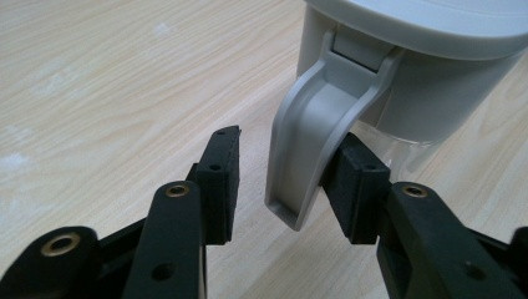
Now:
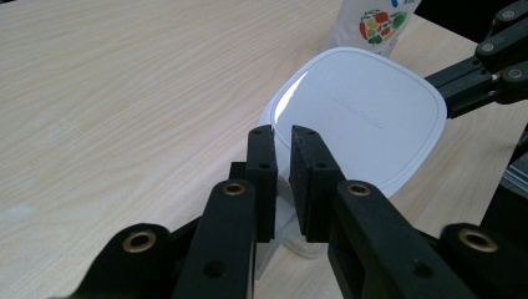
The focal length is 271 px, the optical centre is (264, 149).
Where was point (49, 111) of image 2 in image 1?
[52, 62]
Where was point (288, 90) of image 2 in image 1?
moved
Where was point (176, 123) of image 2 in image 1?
[190, 67]
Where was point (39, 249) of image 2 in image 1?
[30, 201]
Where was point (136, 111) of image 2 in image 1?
[146, 57]
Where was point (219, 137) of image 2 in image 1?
[241, 79]
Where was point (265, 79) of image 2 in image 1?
[293, 19]
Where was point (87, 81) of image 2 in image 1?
[94, 32]
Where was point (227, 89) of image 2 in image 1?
[249, 31]
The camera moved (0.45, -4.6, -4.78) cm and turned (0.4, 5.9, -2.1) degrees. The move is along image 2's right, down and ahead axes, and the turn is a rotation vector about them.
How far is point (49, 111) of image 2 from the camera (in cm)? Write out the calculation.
Match in image 1: (52, 62)
Lens distortion: small
With the camera's turn undone = (52, 62) rotated by (-0.4, -5.9, 2.1) degrees = (7, 47)
Disparity in y = 47 - 111 = -64 px
Pixels from centre = 47 - 149 = -102 px
Depth = (focal length * move down - pixels from centre * move ahead) / disparity = (271 * (-4.6) - (-102) * (-4.78)) / (-64) = (-1246.6 - 487.56) / (-64) = -1734.16 / (-64) = 27.1 cm
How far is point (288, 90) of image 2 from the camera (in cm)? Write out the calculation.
Match in image 1: it moved, so can't triangulate
Estimated depth: about 13.5 cm
